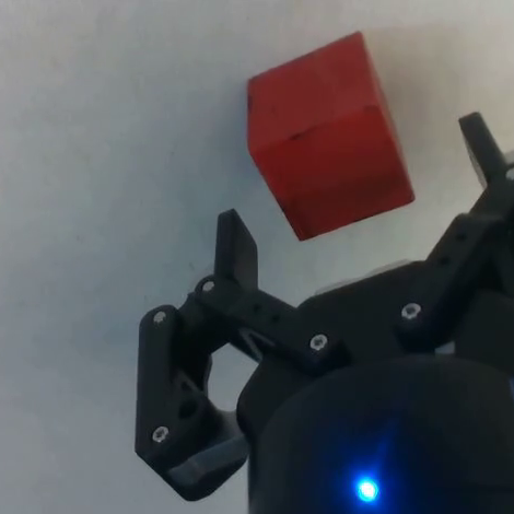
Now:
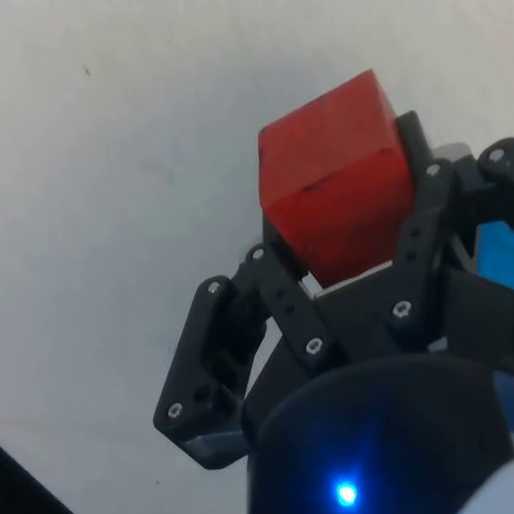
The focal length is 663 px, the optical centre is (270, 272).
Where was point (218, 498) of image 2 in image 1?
out of view
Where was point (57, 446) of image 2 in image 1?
out of view
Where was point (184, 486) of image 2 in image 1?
out of view
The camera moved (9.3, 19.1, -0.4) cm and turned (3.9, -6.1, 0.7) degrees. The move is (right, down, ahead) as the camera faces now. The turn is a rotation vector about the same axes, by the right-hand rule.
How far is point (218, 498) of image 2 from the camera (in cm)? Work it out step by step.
Match in image 1: out of view, so can't triangulate
Depth by eye ≈ 71.2 cm
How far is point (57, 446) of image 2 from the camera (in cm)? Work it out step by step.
Match in image 1: out of view, so can't triangulate
Depth by eye ≈ 66.0 cm
